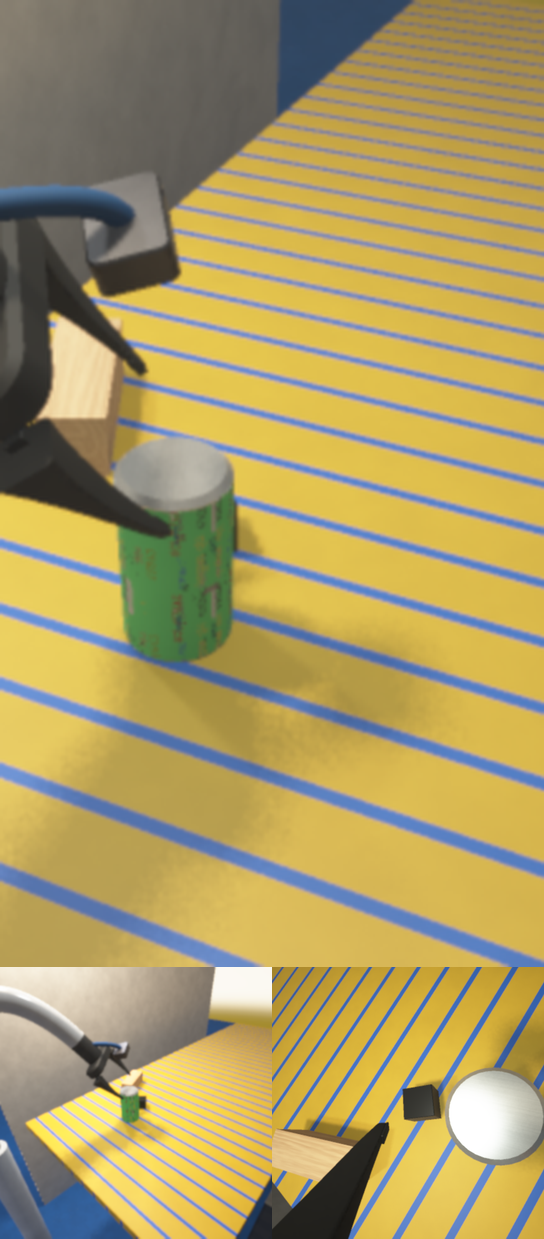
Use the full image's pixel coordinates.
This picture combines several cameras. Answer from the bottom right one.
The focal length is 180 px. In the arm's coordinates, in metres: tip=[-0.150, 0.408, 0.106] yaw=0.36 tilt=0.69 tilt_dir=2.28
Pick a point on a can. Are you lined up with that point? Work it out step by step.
Can: at (496, 1116)
Spot straight below the gripper: (476, 1126)
Gap right in the picture ≈ 0.014 m
Gap up in the picture ≈ 0.006 m
Picture right, in the arm's axes = (cos(yaw), sin(yaw)) = (cos(0.36), sin(0.36)) = (0.936, 0.352)
Picture up, in the arm's axes = (-sin(yaw), cos(yaw)) = (-0.352, 0.936)
Move = gap right × picture right + gap up × picture up = 0.014 × (0.936, 0.352) + 0.006 × (-0.352, 0.936) = (0.011, 0.011) m
Goal = tip + move = (-0.150, 0.408) + (0.011, 0.011) = (-0.139, 0.419) m
Distance to move = √(0.011² + 0.011²) = 0.016 m
Lined up (within 0.02 m)? 0.016 < 0.02, so yes
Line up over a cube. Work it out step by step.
Cube: at (421, 1103)
Spot straight below the gripper: (476, 1126)
Gap right in the picture ≈ -0.065 m
Gap up in the picture ≈ 0.032 m
Picture right, in the arm's axes = (cos(yaw), sin(yaw)) = (cos(0.36), sin(0.36)) = (0.936, 0.352)
Picture up, in the arm's axes = (-sin(yaw), cos(yaw)) = (-0.352, 0.936)
Move = gap right × picture right + gap up × picture up = -0.065 × (0.936, 0.352) + 0.032 × (-0.352, 0.936) = (-0.072, 0.007) m
Goal = tip + move = (-0.150, 0.408) + (-0.072, 0.007) = (-0.222, 0.415) m
Distance to move = √((-0.072)² + 0.007²) = 0.072 m
Already lined up (within 0.02 m)? 0.072 ≥ 0.02, so no
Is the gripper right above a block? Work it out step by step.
Block: at (307, 1152)
Spot straight below the gripper: (476, 1126)
Gap right in the picture ≈ -0.220 m
Gap up in the picture ≈ -0.031 m
Picture right, in the arm's axes = (cos(yaw), sin(yaw)) = (cos(0.36), sin(0.36)) = (0.936, 0.352)
Picture up, in the arm's axes = (-sin(yaw), cos(yaw)) = (-0.352, 0.936)
Move = gap right × picture right + gap up × picture up = -0.220 × (0.936, 0.352) + (-0.031) × (-0.352, 0.936) = (-0.195, -0.106) m
Goal = tip + move = (-0.150, 0.408) + (-0.195, -0.106) = (-0.345, 0.302) m
Distance to move = √((-0.195)² + (-0.106)²) = 0.222 m
Lined up (within 0.02 m)? 0.222 ≥ 0.02, so no
